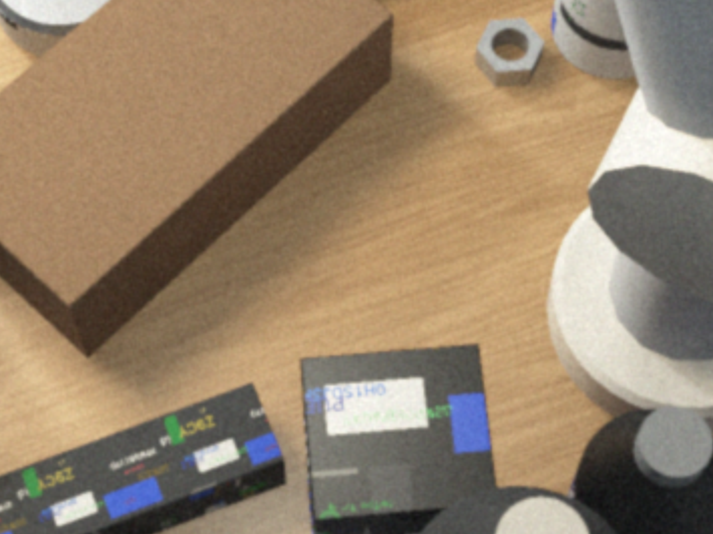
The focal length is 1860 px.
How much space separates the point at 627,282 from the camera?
0.881 meters

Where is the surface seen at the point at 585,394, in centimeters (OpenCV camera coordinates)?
(11.5, 6.4, 93.3)

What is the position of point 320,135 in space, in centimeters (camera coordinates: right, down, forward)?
(-1.9, -7.0, 98.6)

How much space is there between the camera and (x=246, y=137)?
921 mm

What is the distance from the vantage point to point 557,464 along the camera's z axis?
0.922 metres

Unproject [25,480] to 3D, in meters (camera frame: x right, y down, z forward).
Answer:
(-0.156, 0.101, 0.878)

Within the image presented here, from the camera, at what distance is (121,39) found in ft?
3.096

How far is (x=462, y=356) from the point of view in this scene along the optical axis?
0.734m

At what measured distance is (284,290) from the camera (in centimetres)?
96.1

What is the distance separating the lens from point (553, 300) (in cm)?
92.6

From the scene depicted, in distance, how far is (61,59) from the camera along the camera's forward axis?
939 mm

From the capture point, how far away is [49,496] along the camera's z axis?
0.875 meters
